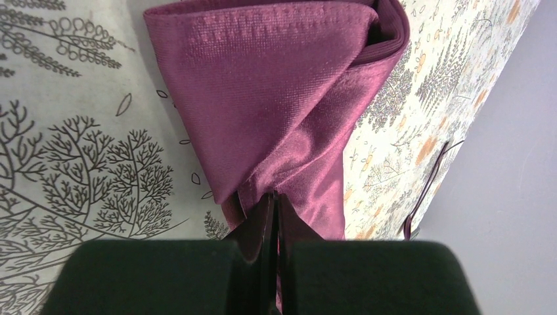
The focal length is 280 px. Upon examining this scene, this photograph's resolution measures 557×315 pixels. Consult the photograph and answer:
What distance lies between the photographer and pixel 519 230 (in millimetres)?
678

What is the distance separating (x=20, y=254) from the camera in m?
0.079

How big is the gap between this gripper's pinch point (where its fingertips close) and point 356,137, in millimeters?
94

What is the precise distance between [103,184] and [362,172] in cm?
21.2

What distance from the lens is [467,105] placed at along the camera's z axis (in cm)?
51.1

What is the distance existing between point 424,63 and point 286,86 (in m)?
0.199

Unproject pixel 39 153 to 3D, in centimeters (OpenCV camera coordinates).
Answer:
(-6.2, -0.2, 7.1)

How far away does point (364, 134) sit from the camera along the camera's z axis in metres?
0.219

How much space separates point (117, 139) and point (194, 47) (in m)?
0.036

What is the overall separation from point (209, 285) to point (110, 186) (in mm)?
75

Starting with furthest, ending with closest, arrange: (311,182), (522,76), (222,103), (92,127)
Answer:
(522,76), (311,182), (222,103), (92,127)

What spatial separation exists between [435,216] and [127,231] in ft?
2.862

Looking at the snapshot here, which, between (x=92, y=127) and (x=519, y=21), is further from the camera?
(x=519, y=21)

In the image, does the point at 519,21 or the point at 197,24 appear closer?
the point at 197,24

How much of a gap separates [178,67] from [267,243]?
5.9 centimetres

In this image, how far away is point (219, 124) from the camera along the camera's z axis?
4.06 inches

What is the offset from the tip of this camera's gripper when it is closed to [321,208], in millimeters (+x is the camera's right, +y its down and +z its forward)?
(29, 13, 35)

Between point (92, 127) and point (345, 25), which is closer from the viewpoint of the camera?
point (92, 127)

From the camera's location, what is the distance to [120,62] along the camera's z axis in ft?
0.249

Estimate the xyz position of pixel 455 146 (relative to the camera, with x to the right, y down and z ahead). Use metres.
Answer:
(0.392, -0.031, 0.624)

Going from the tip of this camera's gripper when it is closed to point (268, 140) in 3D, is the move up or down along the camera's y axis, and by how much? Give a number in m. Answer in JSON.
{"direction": "up", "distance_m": 0.027}

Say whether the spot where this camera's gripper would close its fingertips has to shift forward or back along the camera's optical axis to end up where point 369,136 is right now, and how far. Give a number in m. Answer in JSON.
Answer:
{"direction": "forward", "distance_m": 0.078}

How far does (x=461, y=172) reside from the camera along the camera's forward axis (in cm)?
74.7

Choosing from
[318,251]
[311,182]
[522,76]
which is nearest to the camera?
[318,251]

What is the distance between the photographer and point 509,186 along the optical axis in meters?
0.683

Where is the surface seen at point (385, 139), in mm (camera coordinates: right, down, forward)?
(98, -20, 262)

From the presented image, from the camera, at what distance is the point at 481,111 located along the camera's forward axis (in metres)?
0.703
